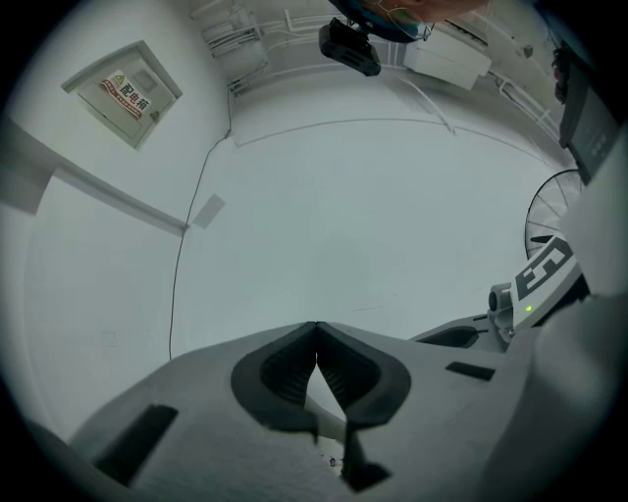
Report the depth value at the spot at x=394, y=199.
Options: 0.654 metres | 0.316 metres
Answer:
0.654 metres
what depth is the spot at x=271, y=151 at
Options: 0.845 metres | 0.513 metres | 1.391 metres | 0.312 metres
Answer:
0.845 metres
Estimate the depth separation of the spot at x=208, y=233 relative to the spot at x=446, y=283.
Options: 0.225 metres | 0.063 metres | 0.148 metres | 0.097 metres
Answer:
0.225 metres
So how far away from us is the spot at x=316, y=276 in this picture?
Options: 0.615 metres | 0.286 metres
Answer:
0.615 metres
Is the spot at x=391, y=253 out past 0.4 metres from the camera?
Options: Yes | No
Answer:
Yes
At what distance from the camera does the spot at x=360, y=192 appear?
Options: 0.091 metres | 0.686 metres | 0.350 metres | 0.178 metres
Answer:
0.686 metres
